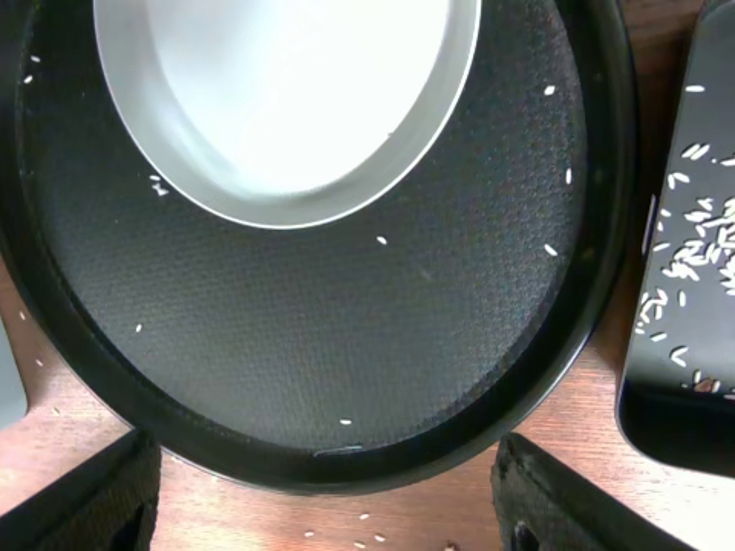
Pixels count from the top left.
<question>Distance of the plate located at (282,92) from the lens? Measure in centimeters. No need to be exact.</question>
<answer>It's about 24 cm away.</answer>
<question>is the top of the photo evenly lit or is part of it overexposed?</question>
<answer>part of it is overexposed</answer>
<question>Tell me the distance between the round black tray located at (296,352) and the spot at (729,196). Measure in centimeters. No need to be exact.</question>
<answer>22 cm or so.</answer>
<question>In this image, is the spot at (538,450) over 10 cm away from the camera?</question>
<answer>No</answer>
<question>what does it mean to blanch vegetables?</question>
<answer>boil briefly, then chill in ice water</answer>
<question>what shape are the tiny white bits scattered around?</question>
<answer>small, thin ovals</answer>
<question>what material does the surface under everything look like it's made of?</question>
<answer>wood</answer>
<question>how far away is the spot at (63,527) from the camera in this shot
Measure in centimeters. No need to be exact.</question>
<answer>Somewhere near 6 cm.</answer>
